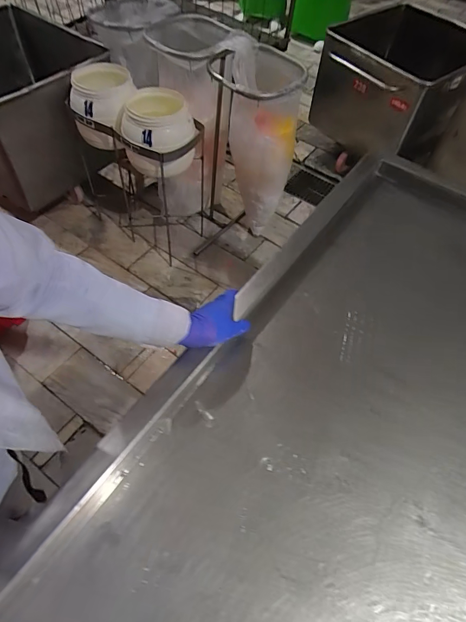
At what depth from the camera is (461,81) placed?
1746 mm

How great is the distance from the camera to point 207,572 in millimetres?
476

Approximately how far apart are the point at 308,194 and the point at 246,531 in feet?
6.609

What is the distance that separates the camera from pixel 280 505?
52.5 cm

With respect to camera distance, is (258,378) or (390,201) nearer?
(258,378)

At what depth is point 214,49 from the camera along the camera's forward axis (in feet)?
4.529

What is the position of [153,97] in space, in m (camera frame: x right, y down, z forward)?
(-0.299, -0.794, 1.412)

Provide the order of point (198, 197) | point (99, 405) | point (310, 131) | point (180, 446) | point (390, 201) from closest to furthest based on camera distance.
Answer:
1. point (180, 446)
2. point (390, 201)
3. point (99, 405)
4. point (198, 197)
5. point (310, 131)

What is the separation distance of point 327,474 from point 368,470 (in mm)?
66

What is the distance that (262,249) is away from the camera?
1.923 meters

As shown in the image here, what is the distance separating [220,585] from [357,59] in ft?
6.860

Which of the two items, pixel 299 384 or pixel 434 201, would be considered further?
pixel 434 201

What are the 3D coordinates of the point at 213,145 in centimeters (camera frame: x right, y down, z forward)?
(-9.1, -76.0, 174.2)

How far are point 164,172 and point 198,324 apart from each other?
1.050m

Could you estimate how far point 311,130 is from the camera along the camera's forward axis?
99.10 inches

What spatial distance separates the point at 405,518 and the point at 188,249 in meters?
1.537

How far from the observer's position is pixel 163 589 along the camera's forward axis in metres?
0.467

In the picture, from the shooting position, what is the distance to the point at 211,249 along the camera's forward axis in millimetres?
1856

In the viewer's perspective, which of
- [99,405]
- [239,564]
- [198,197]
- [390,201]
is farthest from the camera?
[198,197]

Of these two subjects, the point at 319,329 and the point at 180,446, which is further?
the point at 319,329

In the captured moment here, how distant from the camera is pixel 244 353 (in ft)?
2.131

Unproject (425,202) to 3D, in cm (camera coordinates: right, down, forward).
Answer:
(46.8, -26.4, 91.9)

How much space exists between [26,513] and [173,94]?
4.468 ft
